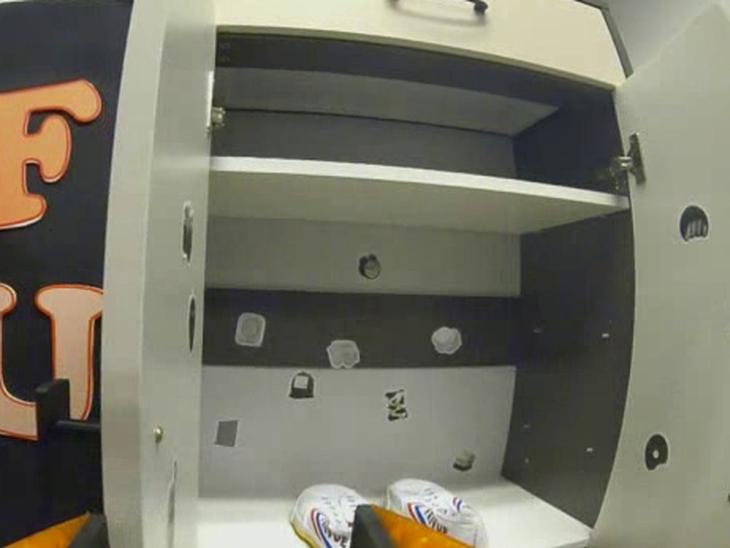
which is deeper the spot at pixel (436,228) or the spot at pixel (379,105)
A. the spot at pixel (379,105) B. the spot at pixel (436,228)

B

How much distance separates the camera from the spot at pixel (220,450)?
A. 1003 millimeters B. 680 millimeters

B

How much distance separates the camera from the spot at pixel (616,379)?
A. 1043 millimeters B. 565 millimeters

B

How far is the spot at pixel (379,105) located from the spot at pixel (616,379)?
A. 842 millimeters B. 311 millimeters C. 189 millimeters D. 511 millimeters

D

